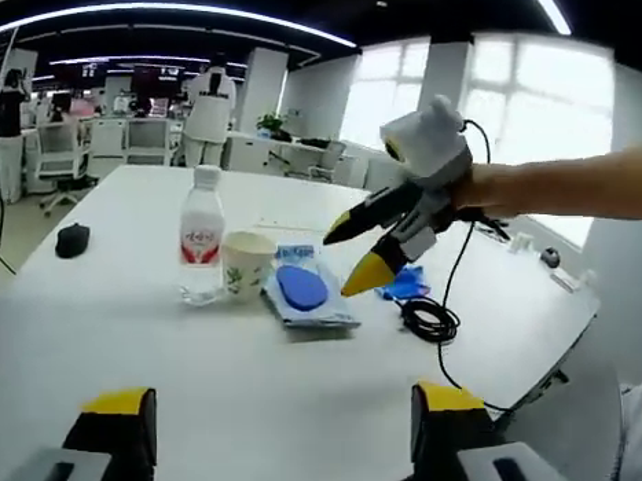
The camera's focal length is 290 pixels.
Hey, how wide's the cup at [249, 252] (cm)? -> approximately 6.2 centimeters
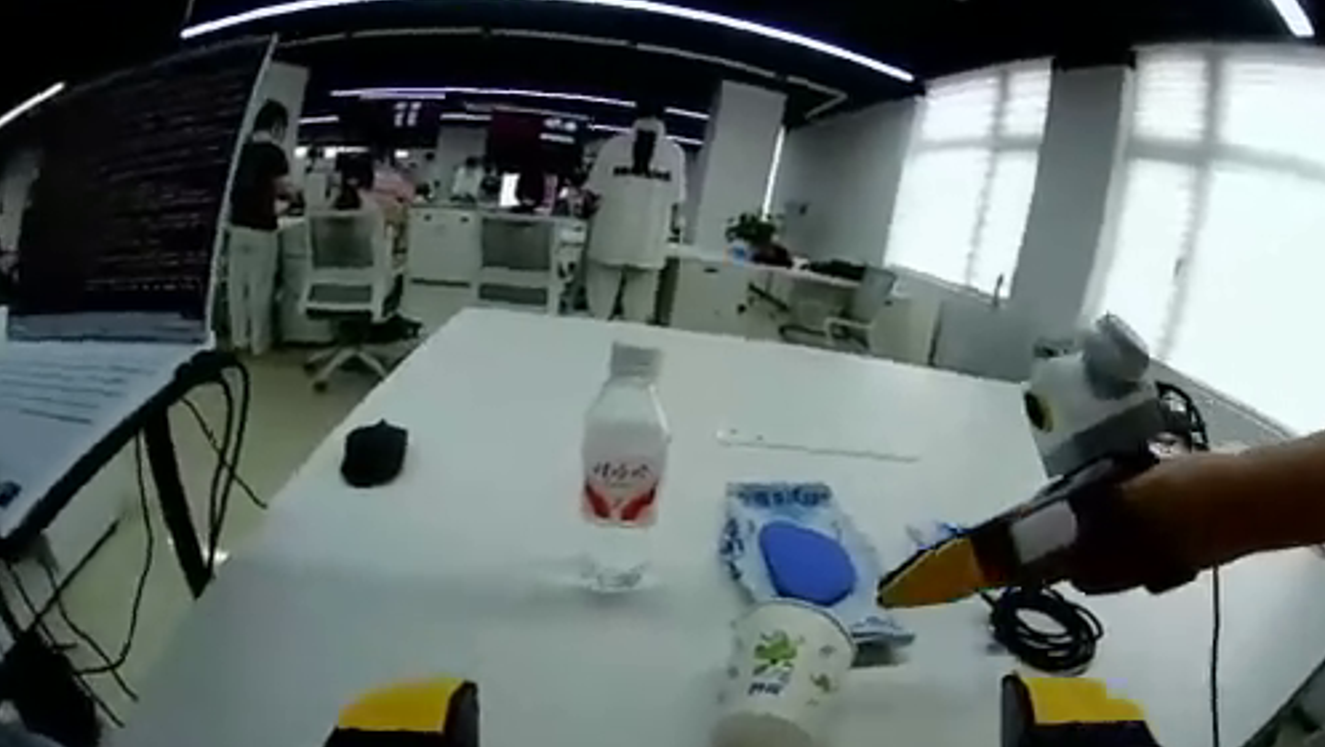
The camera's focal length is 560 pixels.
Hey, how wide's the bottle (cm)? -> approximately 5.2 centimeters
